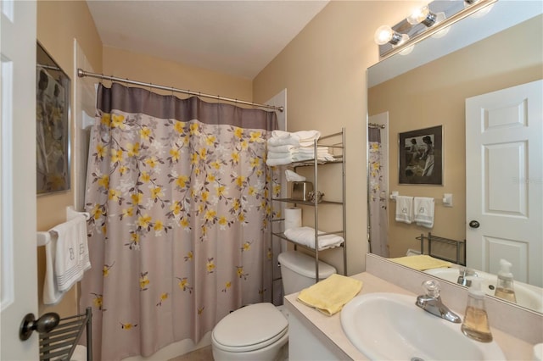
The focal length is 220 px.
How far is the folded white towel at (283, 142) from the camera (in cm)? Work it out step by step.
Opposite edges: (267, 141), (298, 141)
Real span ≈ 21.2 cm
Span in the image = 298 − 267 = 31 px
Distance from the camera = focal length × real span / span in the image = 220 × 21.2 / 31 = 150.5 cm
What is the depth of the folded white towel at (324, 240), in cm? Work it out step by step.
Opposite edges: (285, 230), (340, 246)
Real span ≈ 35.3 cm
Span in the image = √((340 − 285)² + (246 − 230)²) = 57 px
Distance from the camera = focal length × real span / span in the image = 220 × 35.3 / 57 = 136.2 cm
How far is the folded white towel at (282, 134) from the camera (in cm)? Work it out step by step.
Opposite edges: (271, 133), (290, 135)
Real span ≈ 13.4 cm
Span in the image = √((290 − 271)² + (135 − 133)²) = 19 px
Distance from the camera = focal length × real span / span in the image = 220 × 13.4 / 19 = 155.2 cm
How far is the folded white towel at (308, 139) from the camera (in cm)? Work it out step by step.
Opposite edges: (293, 134), (320, 133)
Real span ≈ 18.0 cm
Span in the image = √((320 − 293)² + (134 − 133)²) = 27 px
Distance from the camera = focal length × real span / span in the image = 220 × 18.0 / 27 = 146.7 cm
